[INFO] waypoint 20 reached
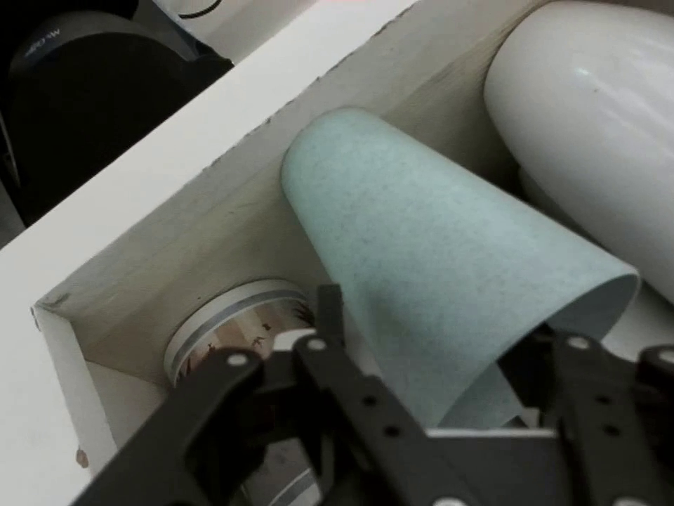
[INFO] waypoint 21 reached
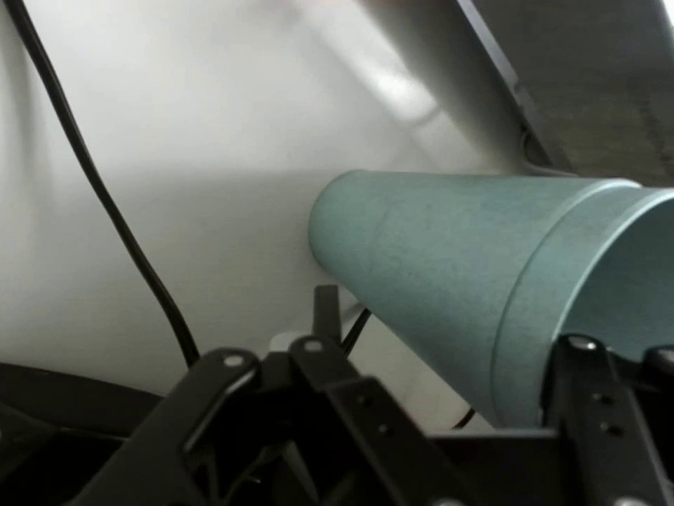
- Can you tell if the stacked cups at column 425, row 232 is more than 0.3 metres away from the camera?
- No
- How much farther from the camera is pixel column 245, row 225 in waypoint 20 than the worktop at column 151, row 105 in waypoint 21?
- 0.043 metres
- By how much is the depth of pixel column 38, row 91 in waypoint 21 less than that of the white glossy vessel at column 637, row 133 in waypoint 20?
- 0.036 metres
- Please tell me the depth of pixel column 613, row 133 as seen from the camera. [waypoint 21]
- 0.214 metres
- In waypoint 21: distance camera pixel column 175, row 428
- 0.093 metres
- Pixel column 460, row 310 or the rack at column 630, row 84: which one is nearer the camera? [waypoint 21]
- Pixel column 460, row 310
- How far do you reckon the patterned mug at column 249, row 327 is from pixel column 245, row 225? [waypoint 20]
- 0.052 metres
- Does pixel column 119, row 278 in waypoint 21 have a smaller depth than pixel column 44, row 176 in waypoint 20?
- Yes
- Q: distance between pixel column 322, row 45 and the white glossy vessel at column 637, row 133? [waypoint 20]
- 0.133 metres
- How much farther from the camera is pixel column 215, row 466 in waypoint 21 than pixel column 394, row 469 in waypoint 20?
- 0.023 metres
